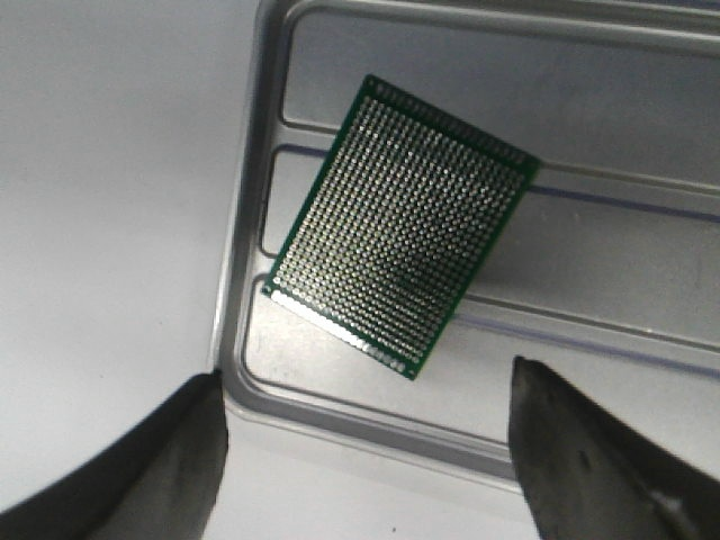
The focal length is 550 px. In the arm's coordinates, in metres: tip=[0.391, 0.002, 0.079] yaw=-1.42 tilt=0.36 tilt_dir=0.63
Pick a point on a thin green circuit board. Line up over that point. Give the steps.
Thin green circuit board: at (416, 191)
Where the gripper would land: (403, 346)
Gap right in the image ≈ 0.006 m
Gap up in the image ≈ 0.051 m
Image right, in the arm's axes = (cos(yaw), sin(yaw)) = (cos(-1.42), sin(-1.42)) = (0.150, -0.989)
Image up, in the arm's axes = (-sin(yaw), cos(yaw)) = (0.989, 0.150)
Move = gap right × image right + gap up × image up = 0.006 × (0.150, -0.989) + 0.051 × (0.989, 0.150) = (0.051, 0.002) m
Target = tip + move = (0.391, 0.002) + (0.051, 0.002) = (0.442, 0.004) m
Distance to move = √(0.051² + 0.002²) = 0.051 m
Lined up to begin with (within 0.02 m)? 0.051 ≥ 0.02, so no
